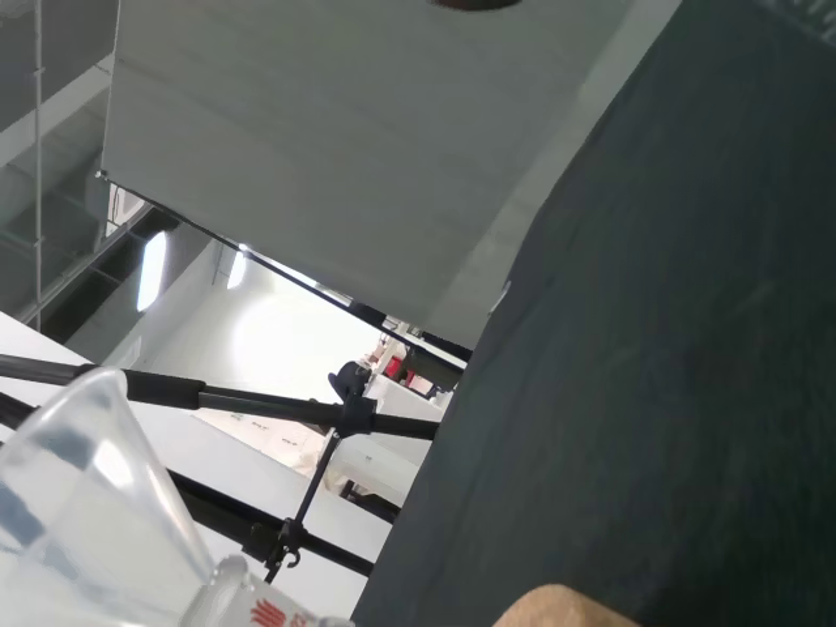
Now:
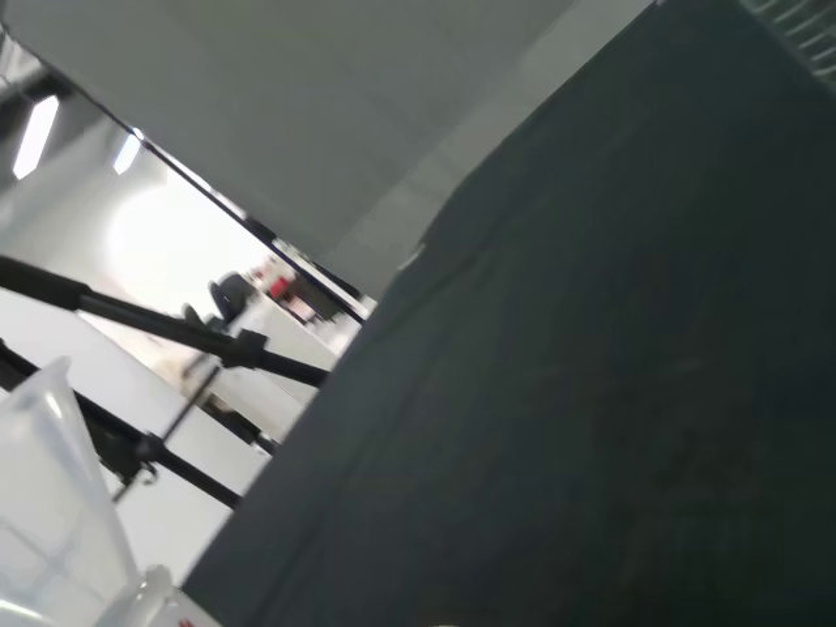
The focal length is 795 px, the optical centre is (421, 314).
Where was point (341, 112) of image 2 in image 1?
[416, 182]
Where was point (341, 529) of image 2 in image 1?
[463, 559]
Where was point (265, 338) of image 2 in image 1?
[375, 402]
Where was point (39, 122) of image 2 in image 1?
[153, 257]
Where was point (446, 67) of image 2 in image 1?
[507, 115]
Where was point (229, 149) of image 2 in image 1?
[320, 240]
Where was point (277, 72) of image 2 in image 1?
[350, 158]
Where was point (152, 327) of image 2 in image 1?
[265, 409]
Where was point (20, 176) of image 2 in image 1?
[143, 309]
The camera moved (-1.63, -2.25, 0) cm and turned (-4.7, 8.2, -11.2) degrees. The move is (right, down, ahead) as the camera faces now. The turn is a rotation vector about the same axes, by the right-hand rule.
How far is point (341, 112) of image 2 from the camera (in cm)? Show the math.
In image 1: (416, 182)
Lens distortion: small
With the camera's turn undone = (416, 182) rotated by (4.7, -8.2, 11.2) degrees = (334, 103)
Parallax in y = 103 - 112 = -9 px, too small to triangulate
Depth by eye ≈ 169.4 cm
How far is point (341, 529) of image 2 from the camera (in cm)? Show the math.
In image 1: (463, 559)
Lens distortion: small
With the camera's turn undone = (463, 559) rotated by (4.7, -8.2, 11.2) degrees = (308, 483)
Parallax in y = 483 - 529 = -46 px
Pixels from centre = 483 - 314 = 169 px
Depth = (focal length × move down - pixels from centre × move ahead) / parallax = (795 × (-2.25) - 169 × 0) / (-46) = (-1788.75 - 0) / (-46) = -1788.75 / (-46) = 38.9 cm
